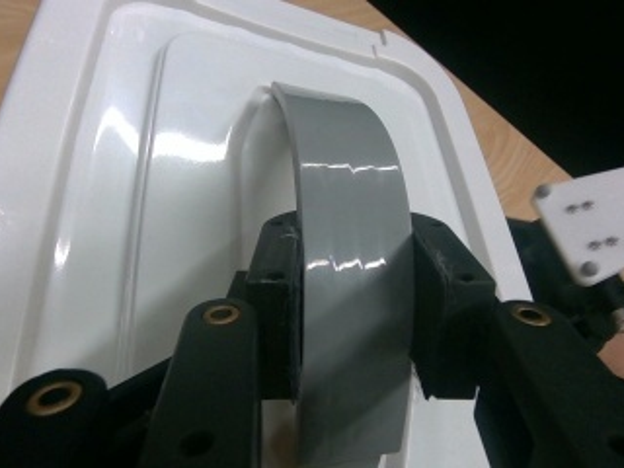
**Depth comparison between point (591, 145) and the handle @ (351, 242): which is farther?**
point (591, 145)

**How far into the scene is point (582, 51), counting from the camera?**
594 mm

**What is the distance between the camera and point (342, 197)?**
93 mm

**depth from camera for point (84, 254)**
103 mm

**Could you tell me how far apart point (342, 197) and the handle @ (351, 242) really are?**
11 mm

**Camera distance of point (332, 299)?**
85 mm

